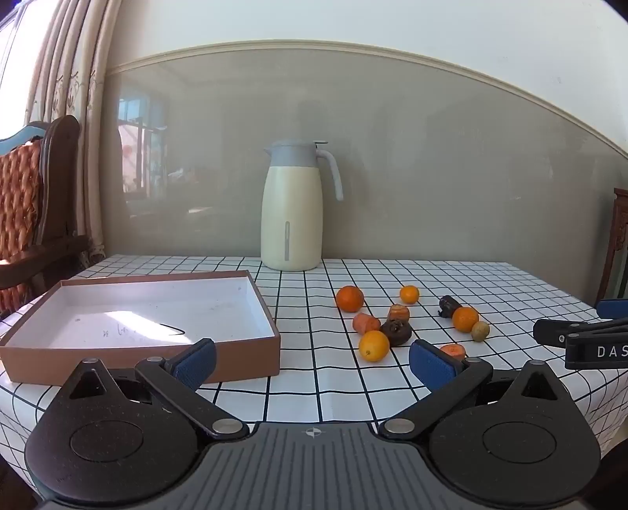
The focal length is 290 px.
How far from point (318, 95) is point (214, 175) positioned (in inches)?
12.55

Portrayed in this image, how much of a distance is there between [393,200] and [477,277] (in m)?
0.279

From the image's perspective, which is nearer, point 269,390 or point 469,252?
point 269,390

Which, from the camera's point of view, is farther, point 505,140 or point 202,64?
point 505,140

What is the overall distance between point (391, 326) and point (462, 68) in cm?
75.5

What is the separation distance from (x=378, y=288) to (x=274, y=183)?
0.285 meters

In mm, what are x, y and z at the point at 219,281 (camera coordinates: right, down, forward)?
(-144, 16, 436)

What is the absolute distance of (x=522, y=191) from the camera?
70.7 centimetres

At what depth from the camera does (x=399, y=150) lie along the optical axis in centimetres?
66.7

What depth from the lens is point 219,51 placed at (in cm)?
56.6

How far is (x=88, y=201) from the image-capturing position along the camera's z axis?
60.3 centimetres

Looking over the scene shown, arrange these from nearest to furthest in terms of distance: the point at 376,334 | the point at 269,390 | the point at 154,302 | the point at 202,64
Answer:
the point at 269,390
the point at 376,334
the point at 154,302
the point at 202,64

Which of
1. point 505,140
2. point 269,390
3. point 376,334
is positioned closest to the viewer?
point 269,390

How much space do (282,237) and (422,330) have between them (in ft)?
1.058

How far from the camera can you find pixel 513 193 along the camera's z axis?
70.7cm

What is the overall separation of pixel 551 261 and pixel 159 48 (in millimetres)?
1397

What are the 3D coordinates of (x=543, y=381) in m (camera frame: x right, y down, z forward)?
(0.073, 0.035, 0.068)

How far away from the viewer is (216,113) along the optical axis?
617 millimetres

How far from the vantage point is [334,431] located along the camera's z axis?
59mm

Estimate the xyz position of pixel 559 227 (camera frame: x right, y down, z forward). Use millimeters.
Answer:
(850, -152, 745)

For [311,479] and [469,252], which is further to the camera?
[469,252]

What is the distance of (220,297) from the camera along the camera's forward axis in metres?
0.439

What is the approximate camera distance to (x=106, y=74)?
21.18 inches
